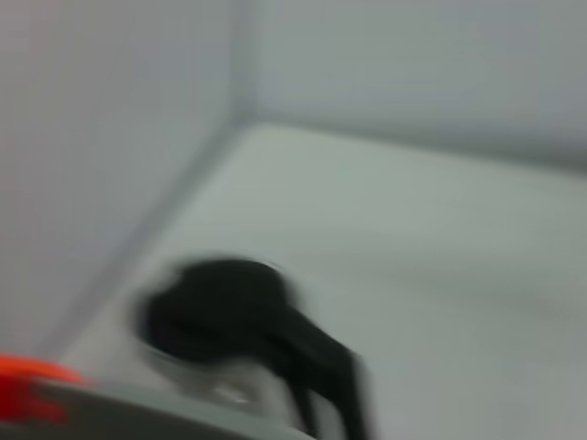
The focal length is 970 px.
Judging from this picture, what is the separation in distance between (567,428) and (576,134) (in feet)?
1.084

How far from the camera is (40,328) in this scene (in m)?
0.618

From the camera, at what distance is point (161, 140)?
732 millimetres

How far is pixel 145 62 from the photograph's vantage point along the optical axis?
682 millimetres

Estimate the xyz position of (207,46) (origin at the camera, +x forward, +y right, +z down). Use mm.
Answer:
(780, -69, -140)

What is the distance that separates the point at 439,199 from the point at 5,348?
1.157ft

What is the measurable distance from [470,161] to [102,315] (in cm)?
34.1

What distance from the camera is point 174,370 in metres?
0.463

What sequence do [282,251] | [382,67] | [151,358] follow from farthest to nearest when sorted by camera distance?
[382,67]
[282,251]
[151,358]

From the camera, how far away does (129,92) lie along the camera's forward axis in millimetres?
666

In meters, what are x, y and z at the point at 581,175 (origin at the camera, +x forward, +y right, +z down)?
(0.798, 0.239, -0.037)

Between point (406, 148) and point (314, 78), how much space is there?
10.3cm

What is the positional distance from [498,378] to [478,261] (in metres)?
0.121

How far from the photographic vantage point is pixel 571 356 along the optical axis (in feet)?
2.026

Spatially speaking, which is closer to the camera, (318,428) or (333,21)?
(318,428)

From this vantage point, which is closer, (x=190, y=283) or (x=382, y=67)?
(x=190, y=283)

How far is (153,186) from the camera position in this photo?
0.737m

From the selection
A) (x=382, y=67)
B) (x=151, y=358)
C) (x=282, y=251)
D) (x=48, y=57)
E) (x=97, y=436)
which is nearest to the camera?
(x=97, y=436)

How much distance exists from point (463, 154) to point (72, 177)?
1.170ft

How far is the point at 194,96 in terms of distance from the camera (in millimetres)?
776

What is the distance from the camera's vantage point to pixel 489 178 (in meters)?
0.793

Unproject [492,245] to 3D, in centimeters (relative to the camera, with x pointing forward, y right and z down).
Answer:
(71.5, 14.8, 1.9)
